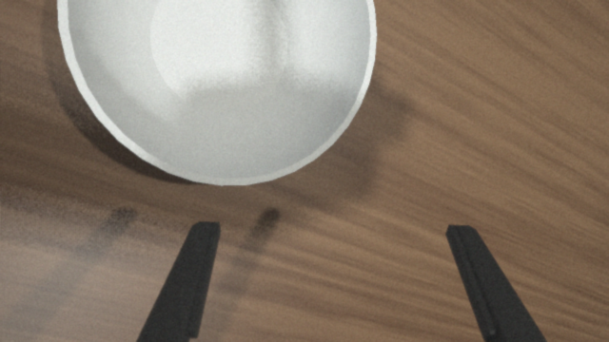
The lateral offset of the bowl seen at [222, 79] from the gripper fingertips is 5 cm left.
The lateral offset of the surface at [506, 102] from the gripper fingertips is 12 cm right.
The lateral offset of the surface at [581, 212] from the gripper fingertips is 20 cm right.
The lateral offset of the surface at [161, 166] from the gripper fingertips is 6 cm left.
In the gripper's forward direction, the gap from the tips to the surface at [506, 102] measures 15 cm.
The approach-axis offset between the TCP and the bowl seen at [222, 79] is 10 cm.
